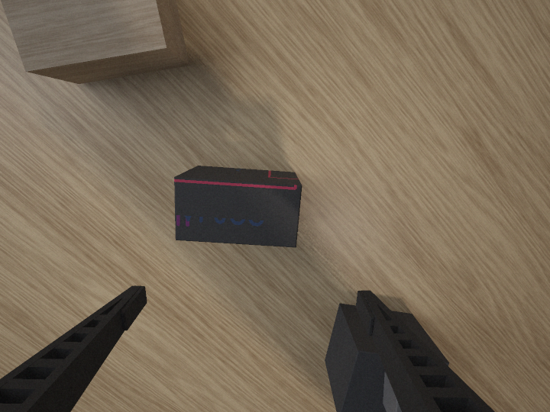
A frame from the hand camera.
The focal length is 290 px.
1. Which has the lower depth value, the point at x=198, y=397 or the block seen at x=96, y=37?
the block seen at x=96, y=37
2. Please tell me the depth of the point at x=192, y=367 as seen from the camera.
29.1 cm
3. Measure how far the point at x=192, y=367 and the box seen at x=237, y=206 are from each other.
20.5 cm
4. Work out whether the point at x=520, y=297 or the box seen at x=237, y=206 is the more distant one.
the point at x=520, y=297
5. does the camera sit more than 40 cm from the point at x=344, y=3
no
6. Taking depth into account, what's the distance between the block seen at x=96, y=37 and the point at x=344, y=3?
16.9 cm
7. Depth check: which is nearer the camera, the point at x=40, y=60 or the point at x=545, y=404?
the point at x=40, y=60
